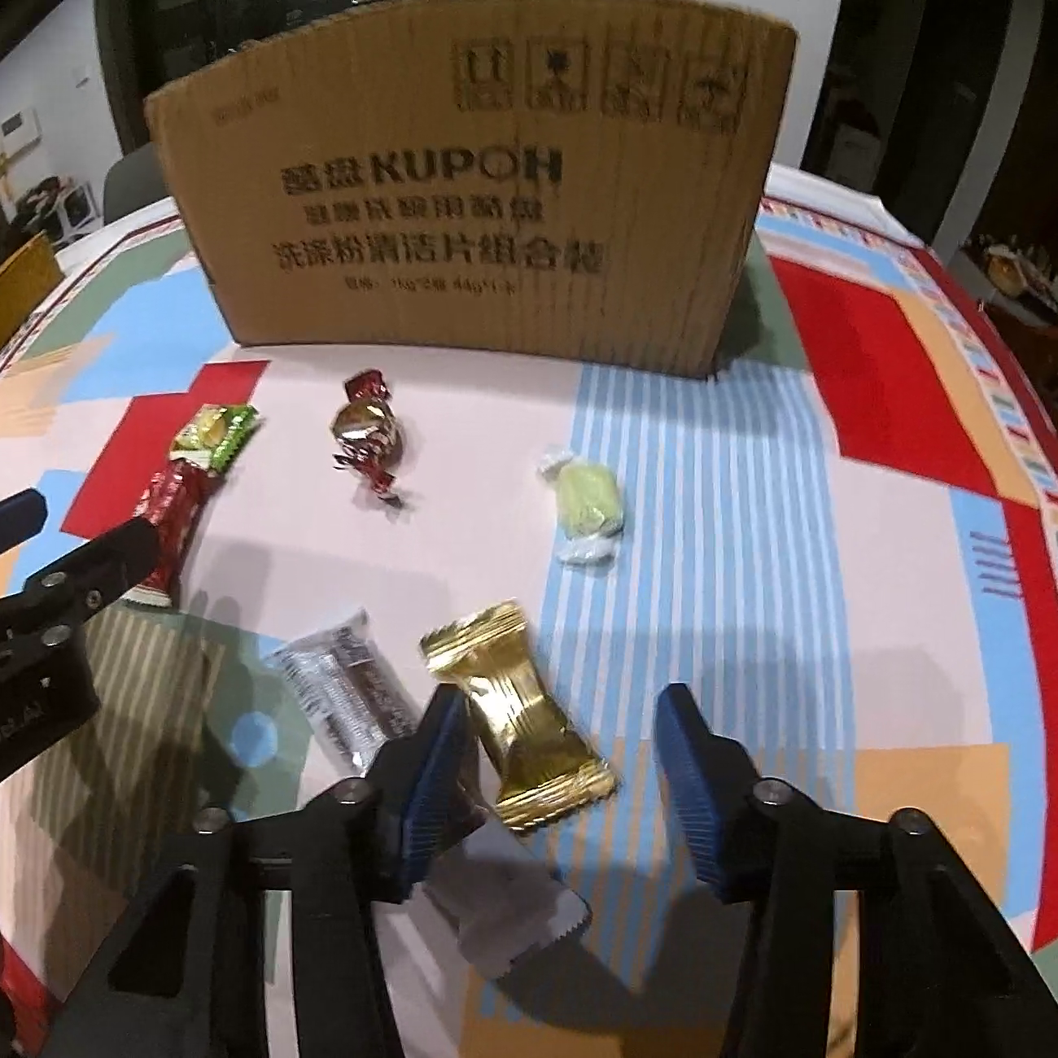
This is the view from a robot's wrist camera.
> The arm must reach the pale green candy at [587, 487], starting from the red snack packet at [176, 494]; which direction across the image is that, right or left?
right
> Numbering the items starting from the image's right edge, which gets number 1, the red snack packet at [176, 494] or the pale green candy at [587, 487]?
the pale green candy
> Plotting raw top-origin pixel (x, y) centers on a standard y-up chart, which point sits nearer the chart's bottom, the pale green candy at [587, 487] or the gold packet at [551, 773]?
the pale green candy
